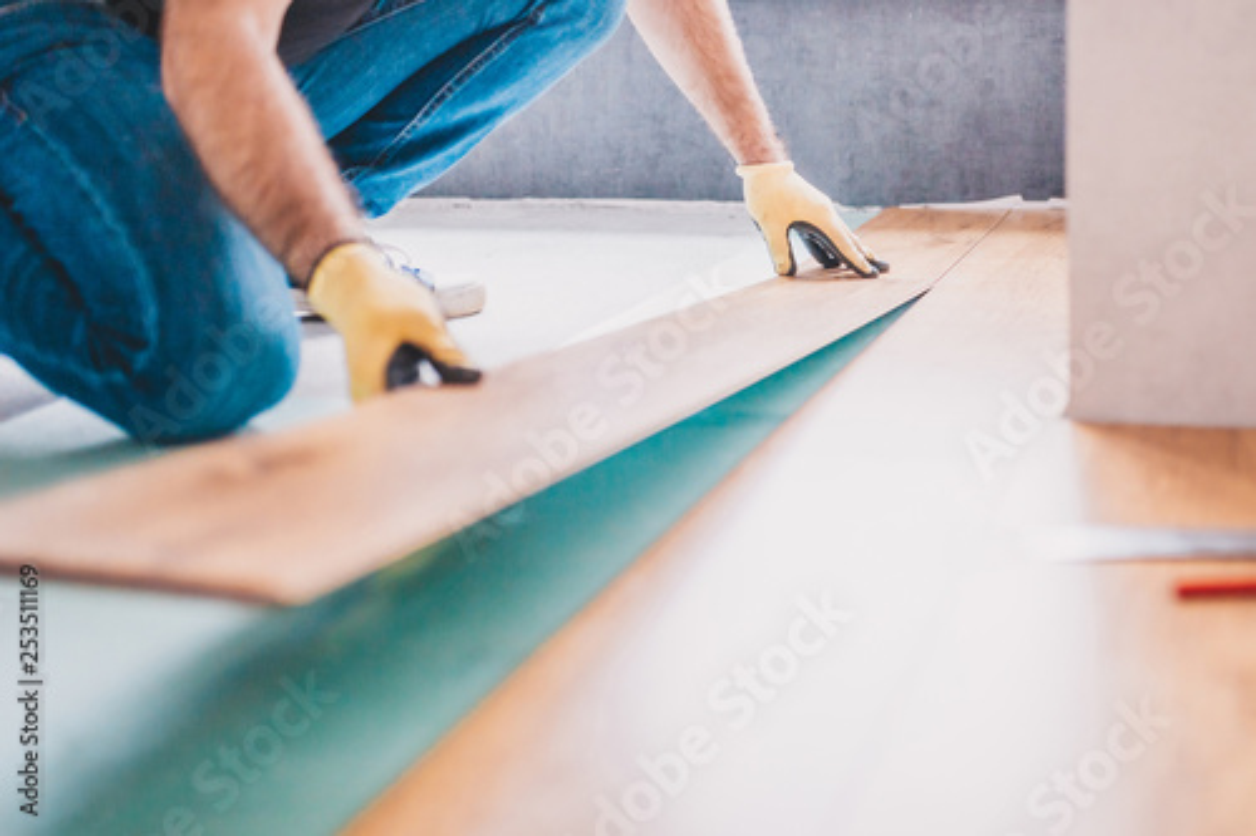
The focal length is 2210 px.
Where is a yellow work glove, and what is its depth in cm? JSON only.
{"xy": [383, 322], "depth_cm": 199.0}
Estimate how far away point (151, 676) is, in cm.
178.5
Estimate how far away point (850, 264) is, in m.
2.80
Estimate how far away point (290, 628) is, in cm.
184.9
